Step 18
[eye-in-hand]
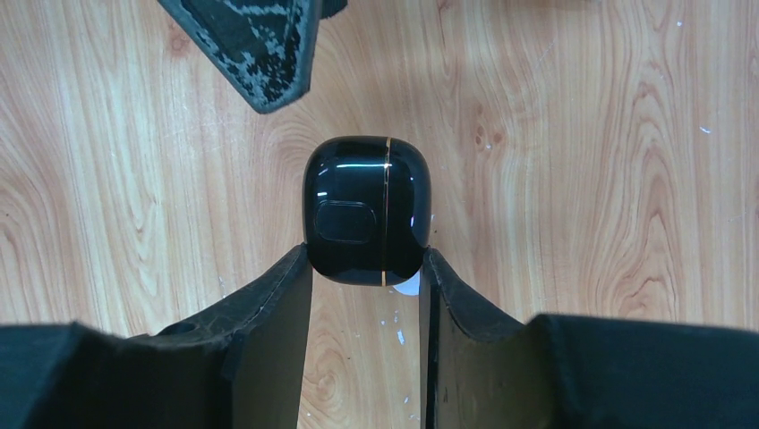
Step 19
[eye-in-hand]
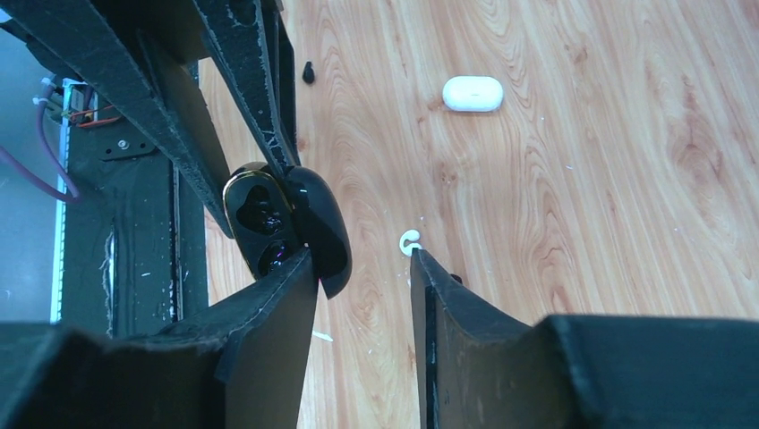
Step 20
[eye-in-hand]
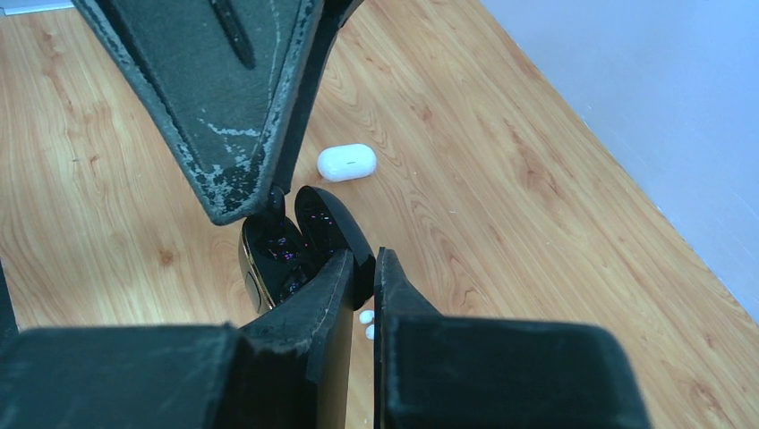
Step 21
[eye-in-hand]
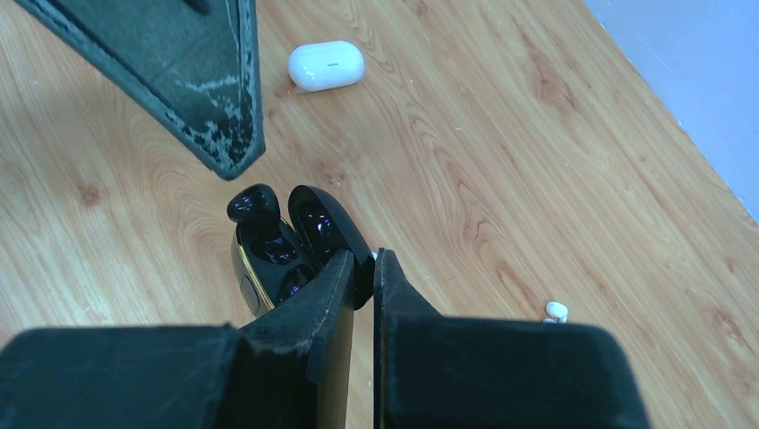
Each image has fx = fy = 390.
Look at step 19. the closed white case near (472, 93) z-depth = 42.7 centimeters
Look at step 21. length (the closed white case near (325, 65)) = 6.7 centimeters
